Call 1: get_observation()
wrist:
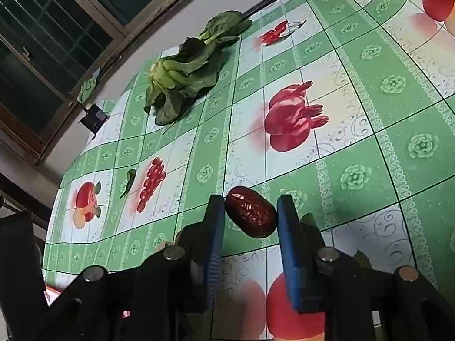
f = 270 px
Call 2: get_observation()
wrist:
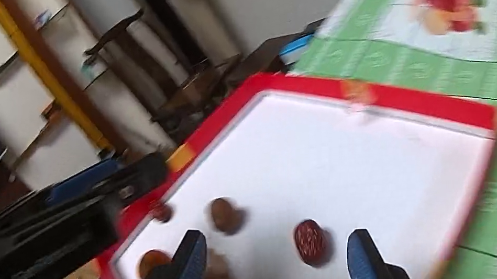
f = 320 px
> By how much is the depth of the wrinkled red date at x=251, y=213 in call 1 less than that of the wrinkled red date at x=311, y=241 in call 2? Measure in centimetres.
7.0 cm
